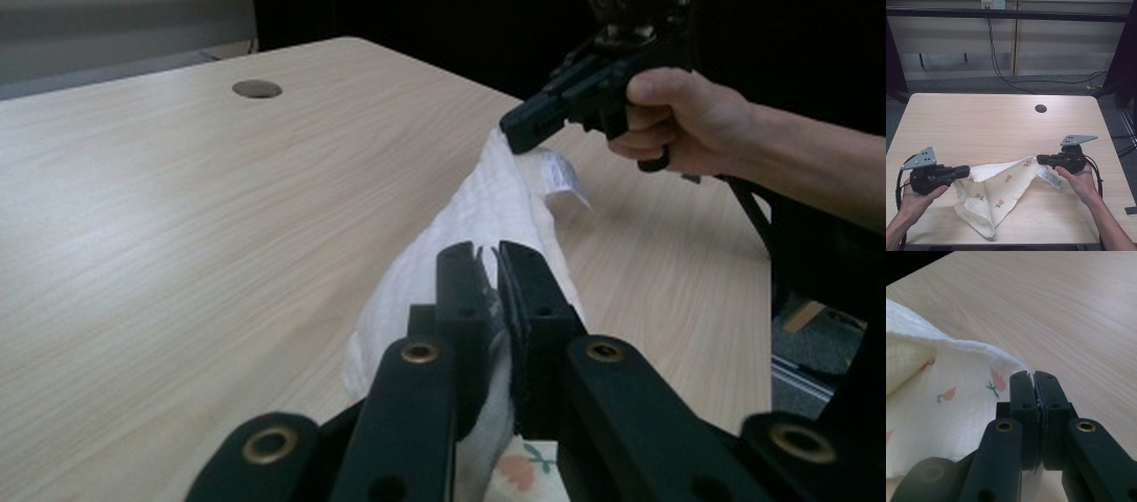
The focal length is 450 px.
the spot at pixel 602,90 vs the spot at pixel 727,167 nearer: spot at pixel 602,90
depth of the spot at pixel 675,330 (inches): 12
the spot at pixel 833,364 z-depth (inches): 50
